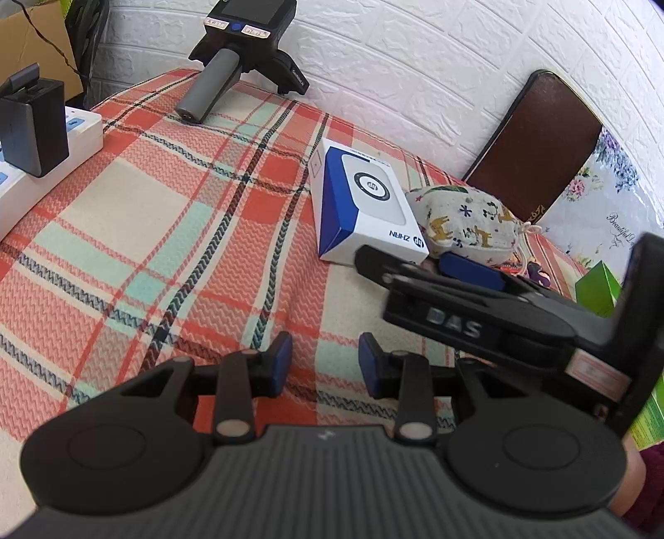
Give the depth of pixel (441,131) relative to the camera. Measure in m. 0.420 meters.
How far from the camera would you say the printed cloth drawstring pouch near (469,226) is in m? 0.232 meters.
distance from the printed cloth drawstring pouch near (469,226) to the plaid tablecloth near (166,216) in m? 0.230 meters.
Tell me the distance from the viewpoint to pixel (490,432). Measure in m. 0.054 meters.
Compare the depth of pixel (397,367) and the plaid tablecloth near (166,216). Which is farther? The plaid tablecloth near (166,216).
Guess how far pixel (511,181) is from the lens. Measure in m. 0.433 meters.
